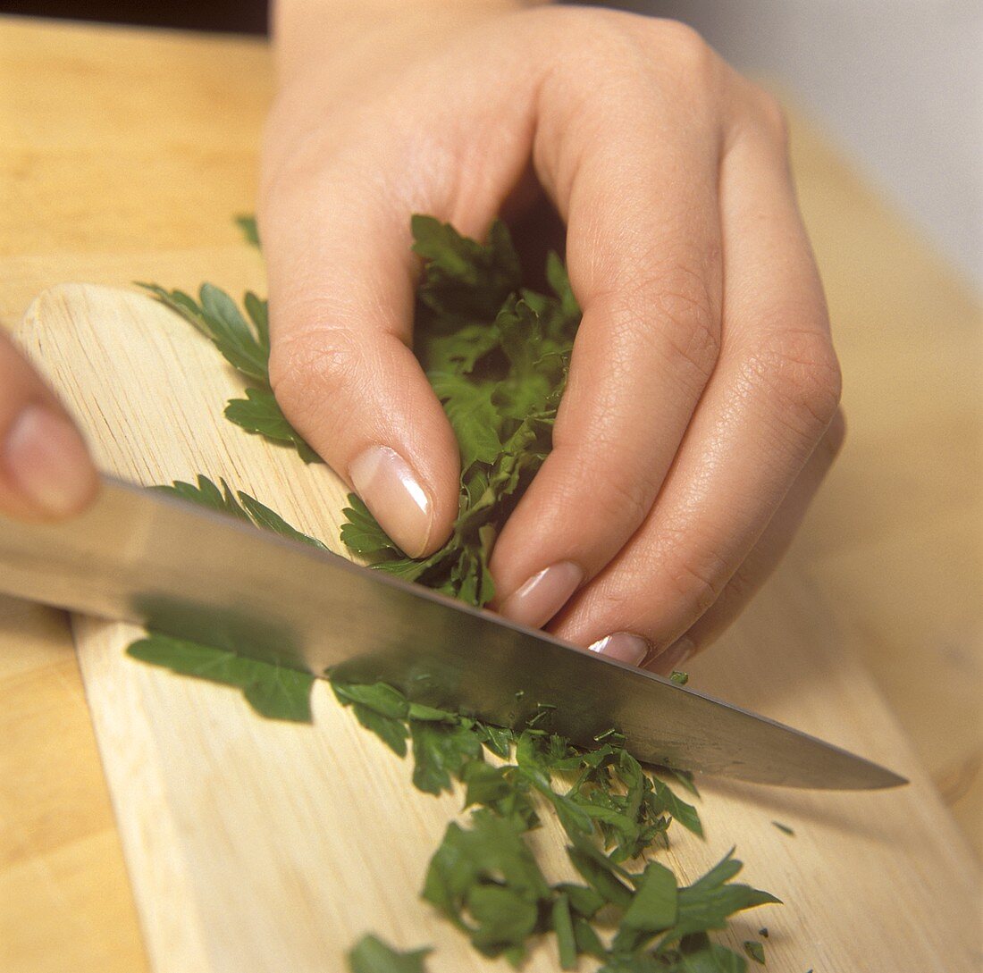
Input: How big is the herb fragment at [233, 671] along its longest side (centimeters)?
Output: 2.9 centimeters
